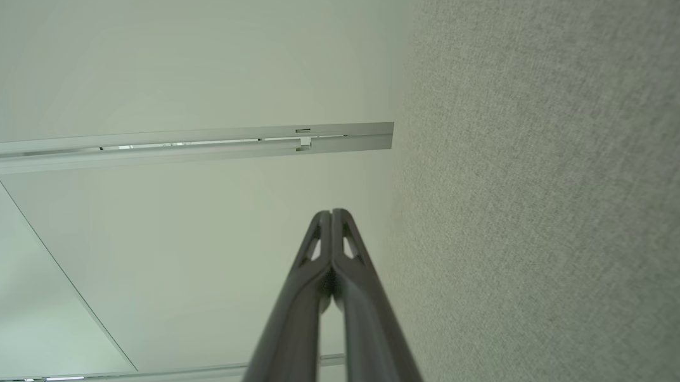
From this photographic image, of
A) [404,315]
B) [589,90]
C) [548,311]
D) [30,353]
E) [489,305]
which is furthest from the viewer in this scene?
[30,353]

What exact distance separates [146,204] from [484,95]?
0.81 metres

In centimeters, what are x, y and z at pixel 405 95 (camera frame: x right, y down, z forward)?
(7.5, -10.7, 35.9)

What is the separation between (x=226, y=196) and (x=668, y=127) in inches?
31.03

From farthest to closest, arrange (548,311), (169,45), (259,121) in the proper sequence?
(259,121) → (169,45) → (548,311)

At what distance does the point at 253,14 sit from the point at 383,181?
19.09 inches

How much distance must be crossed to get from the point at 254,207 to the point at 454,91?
2.199 feet

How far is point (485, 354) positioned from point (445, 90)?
0.20m

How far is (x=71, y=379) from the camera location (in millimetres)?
1148

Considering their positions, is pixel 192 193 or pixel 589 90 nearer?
pixel 589 90

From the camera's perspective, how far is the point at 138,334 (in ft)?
3.40

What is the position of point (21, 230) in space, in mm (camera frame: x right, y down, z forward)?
(-833, 103, 747)

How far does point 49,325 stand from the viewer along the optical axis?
0.96 metres

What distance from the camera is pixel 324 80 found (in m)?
0.67

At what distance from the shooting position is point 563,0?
5.64 inches

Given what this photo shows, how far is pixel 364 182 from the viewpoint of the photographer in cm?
83.1

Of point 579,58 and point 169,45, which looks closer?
point 579,58

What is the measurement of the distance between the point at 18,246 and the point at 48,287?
16.6 cm

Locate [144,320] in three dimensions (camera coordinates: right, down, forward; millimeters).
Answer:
(-650, 435, 997)

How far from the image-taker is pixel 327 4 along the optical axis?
0.59 m

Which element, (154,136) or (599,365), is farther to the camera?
(154,136)

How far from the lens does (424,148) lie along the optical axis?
11.83 inches

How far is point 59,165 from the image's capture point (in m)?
0.65
